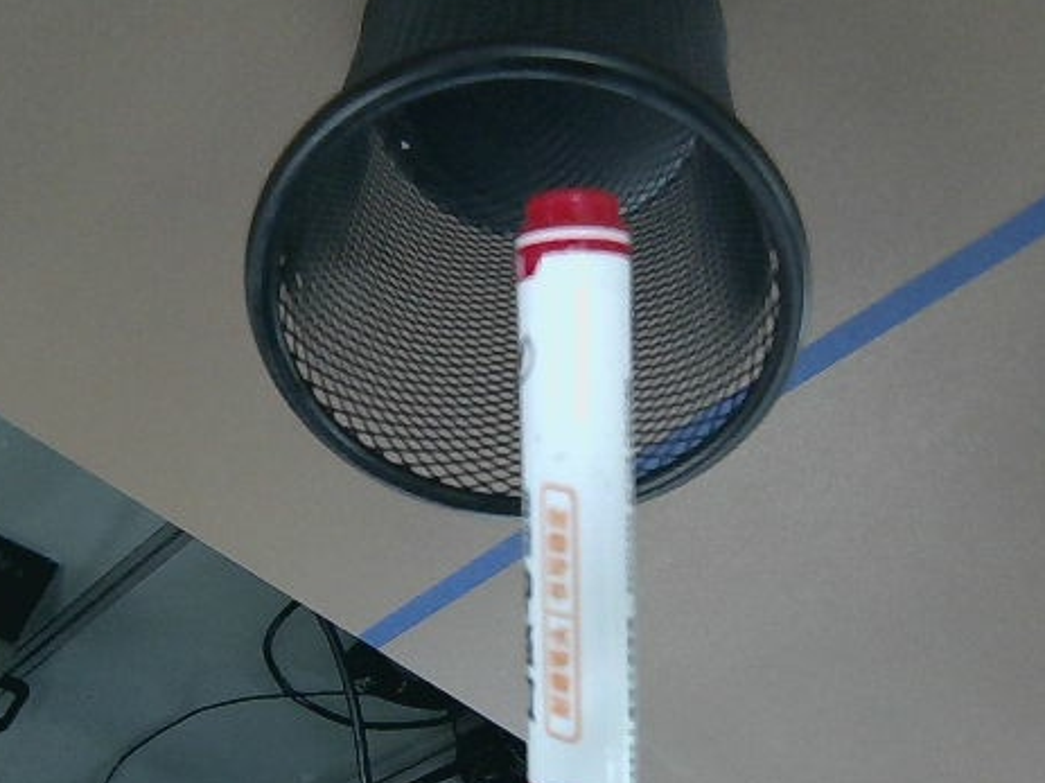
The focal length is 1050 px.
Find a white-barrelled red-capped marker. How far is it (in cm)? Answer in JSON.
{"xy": [572, 247], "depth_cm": 12.1}
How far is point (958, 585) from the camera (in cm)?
37.1
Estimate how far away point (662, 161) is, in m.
0.261
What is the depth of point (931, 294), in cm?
28.6
